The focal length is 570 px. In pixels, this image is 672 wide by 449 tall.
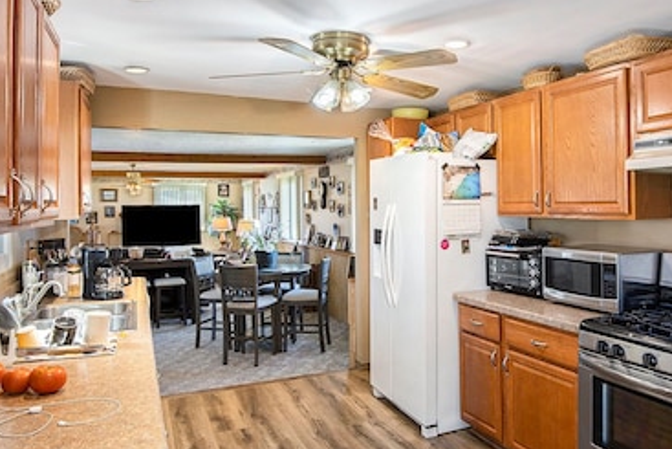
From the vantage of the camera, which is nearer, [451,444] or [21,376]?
[21,376]

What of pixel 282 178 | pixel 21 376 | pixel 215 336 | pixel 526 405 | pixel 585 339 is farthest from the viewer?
pixel 282 178

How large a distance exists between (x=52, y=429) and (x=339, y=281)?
560 centimetres

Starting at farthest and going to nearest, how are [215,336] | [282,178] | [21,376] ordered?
[282,178], [215,336], [21,376]

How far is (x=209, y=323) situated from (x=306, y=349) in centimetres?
194

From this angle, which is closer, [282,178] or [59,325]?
[59,325]

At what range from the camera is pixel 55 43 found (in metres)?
2.33

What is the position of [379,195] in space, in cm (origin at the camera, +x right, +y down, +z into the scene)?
(33, -21, 408)

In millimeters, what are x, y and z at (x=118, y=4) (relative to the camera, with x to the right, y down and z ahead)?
(-896, -925, 2514)

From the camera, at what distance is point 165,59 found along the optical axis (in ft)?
11.2

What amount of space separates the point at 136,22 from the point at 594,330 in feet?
8.20

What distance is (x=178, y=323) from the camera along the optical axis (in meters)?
7.49

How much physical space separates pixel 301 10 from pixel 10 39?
1.23m

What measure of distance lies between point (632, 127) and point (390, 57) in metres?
1.26

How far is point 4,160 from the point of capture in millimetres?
1424

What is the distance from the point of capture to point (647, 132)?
2582 mm

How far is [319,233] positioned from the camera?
797 cm

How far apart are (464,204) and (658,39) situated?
57.7 inches

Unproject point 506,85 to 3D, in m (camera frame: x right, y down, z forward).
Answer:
(1.20, -0.98, 3.86)

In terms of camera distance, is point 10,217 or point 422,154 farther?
point 422,154

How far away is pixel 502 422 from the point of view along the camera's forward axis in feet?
10.6

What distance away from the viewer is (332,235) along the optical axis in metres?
7.44

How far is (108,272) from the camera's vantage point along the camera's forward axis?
4023 mm
